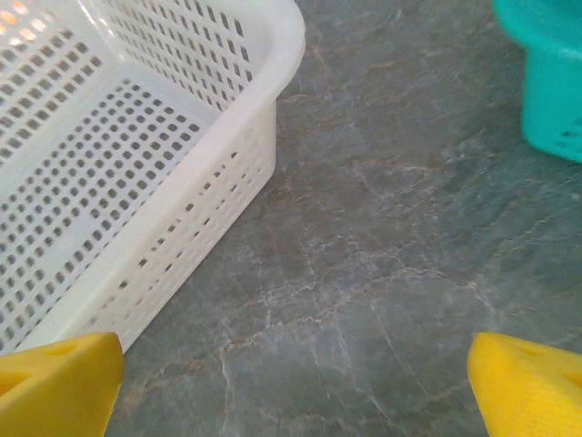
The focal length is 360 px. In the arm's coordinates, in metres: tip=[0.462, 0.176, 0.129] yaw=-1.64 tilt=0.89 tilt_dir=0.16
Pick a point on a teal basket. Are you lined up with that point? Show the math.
Teal basket: at (546, 26)
Where the gripper would land if lowered vertically: (350, 358)
Gap right in the picture ≈ 0.084 m
Gap up in the picture ≈ 0.096 m
Picture right, in the arm's axes = (cos(yaw), sin(yaw)) = (cos(-1.64), sin(-1.64)) = (-0.069, -0.998)
Picture up, in the arm's axes = (-sin(yaw), cos(yaw)) = (0.998, -0.069)
Move = gap right · picture right + gap up · picture up = 0.084 · (-0.069, -0.998) + 0.096 · (0.998, -0.069) = (0.090, -0.090) m
Target = tip + move = (0.462, 0.176) + (0.090, -0.090) = (0.552, 0.086) m
Length of the move = √(0.090² + (-0.090)²) = 0.127 m
Lined up (within 0.02 m)? 0.127 ≥ 0.02, so no
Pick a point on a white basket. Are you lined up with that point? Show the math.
White basket: at (138, 146)
Where the gripper would land if lowered vertically: (350, 358)
Gap right in the picture ≈ -0.153 m
Gap up in the picture ≈ 0.155 m
Picture right, in the arm's axes = (cos(yaw), sin(yaw)) = (cos(-1.64), sin(-1.64)) = (-0.069, -0.998)
Picture up, in the arm's axes = (-sin(yaw), cos(yaw)) = (0.998, -0.069)
Move = gap right · picture right + gap up · picture up = -0.153 · (-0.069, -0.998) + 0.155 · (0.998, -0.069) = (0.165, 0.142) m
Target = tip + move = (0.462, 0.176) + (0.165, 0.142) = (0.627, 0.318) m
Length of the move = √(0.165² + 0.142²) = 0.218 m
Lined up (within 0.02 m)? 0.218 ≥ 0.02, so no
